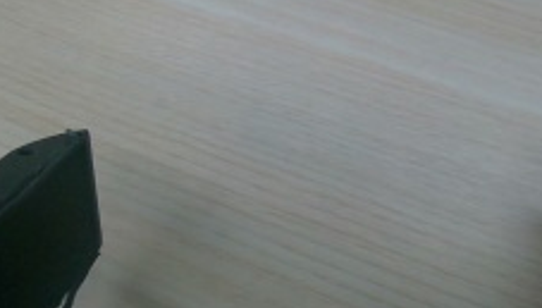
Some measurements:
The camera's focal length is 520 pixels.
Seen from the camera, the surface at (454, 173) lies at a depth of 11.0 centimeters.
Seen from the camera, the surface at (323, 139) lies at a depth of 11.5 centimeters.
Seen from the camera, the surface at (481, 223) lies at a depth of 10.5 centimeters.
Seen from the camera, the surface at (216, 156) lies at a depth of 11.6 centimeters.
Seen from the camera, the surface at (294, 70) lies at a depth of 12.3 centimeters.
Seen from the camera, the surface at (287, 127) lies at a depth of 11.8 centimeters.
